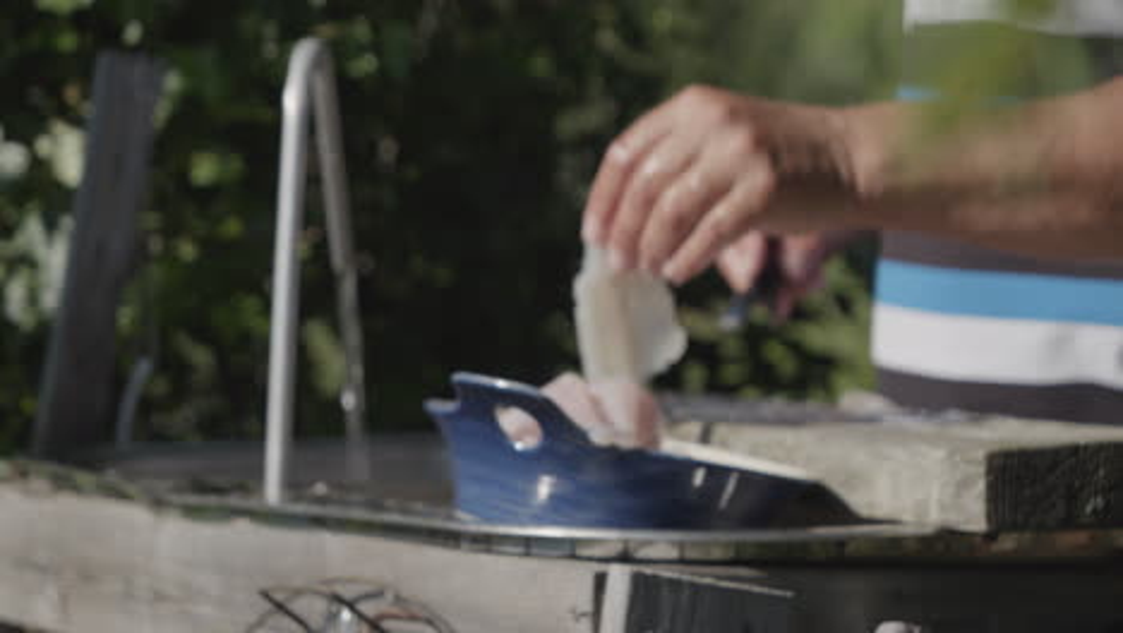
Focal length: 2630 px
### Give me the depth of the blue ceramic bowl near 589,471. Report lengths in feet. Return JSON.
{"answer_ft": 4.2}

### How far from the camera would you say the metal pipe near 289,221 is in feet? Return JSON.
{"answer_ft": 4.9}

### What is the depth value of the white fish fillet near 625,322 in feet? Return JSON.
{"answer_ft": 4.6}

### Tell me the distance from the viewpoint to the spot at pixel 761,157. Report lengths in feet. Return JSON.
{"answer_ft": 3.8}

### Would the wooden plank near 97,255 be more than 5 feet from the camera in this shot? Return JSON.
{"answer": true}

### Camera-to-spot at pixel 920,279 range in feet? Return JSON.
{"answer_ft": 5.4}

### distance the metal pipe near 289,221 and the white fish fillet near 625,322
Report lengths in feet. Return JSON.
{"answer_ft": 0.7}

### Estimate how far from the lens the spot at pixel 111,3 is. Report lengths in feet. Return JSON.
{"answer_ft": 8.5}

